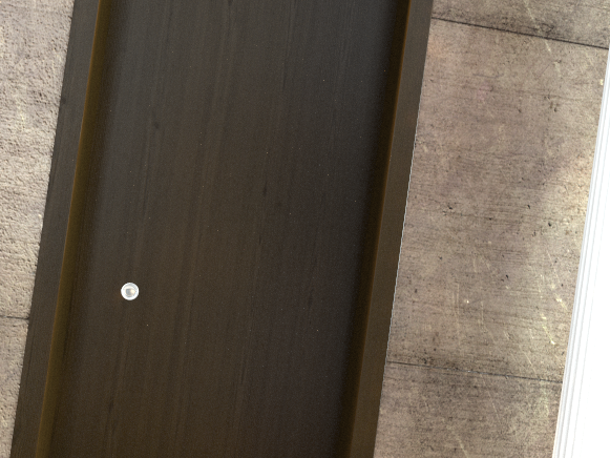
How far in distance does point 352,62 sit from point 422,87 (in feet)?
1.02

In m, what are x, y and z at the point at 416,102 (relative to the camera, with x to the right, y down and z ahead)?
(0.32, -0.37, 2.68)

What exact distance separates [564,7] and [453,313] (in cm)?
96

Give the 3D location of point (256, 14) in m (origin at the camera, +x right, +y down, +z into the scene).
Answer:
(-0.15, -0.66, 2.88)

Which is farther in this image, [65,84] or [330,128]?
[330,128]

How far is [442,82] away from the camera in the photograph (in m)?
2.69

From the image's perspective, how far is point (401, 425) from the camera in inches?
105

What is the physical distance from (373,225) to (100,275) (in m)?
0.83

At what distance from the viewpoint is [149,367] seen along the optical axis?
2835 millimetres

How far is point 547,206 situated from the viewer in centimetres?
272

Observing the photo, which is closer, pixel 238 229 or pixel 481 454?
pixel 481 454

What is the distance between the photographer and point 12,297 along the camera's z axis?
2.57m

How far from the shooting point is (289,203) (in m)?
2.88

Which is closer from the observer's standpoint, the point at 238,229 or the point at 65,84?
the point at 65,84

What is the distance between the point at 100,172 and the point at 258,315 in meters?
0.64

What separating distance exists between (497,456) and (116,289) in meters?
1.24

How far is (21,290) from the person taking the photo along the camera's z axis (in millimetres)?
2574

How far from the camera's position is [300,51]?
2892 millimetres

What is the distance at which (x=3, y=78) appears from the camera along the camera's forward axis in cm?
257

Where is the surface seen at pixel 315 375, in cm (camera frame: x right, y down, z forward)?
(3, 45, 289)

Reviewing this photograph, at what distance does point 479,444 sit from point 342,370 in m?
0.48
